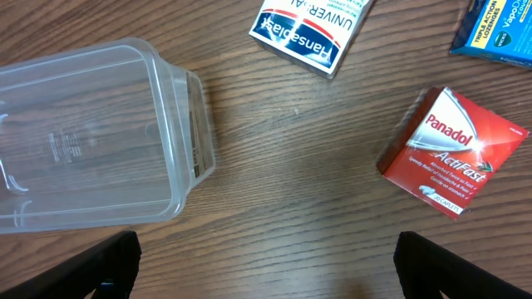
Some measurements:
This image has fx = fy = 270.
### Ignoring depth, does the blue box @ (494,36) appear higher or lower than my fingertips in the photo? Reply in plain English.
The blue box @ (494,36) is higher in the photo.

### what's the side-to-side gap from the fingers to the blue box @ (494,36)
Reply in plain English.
Roughly 17.1 centimetres to the right for the blue box @ (494,36).

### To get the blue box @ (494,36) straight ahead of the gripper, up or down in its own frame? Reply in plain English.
In the tool frame, the vertical direction toward the blue box @ (494,36) is up.

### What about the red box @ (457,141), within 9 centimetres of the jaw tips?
No.

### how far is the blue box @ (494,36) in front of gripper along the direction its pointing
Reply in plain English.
That'd be 14.5 centimetres.

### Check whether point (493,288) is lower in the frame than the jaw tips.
Yes.

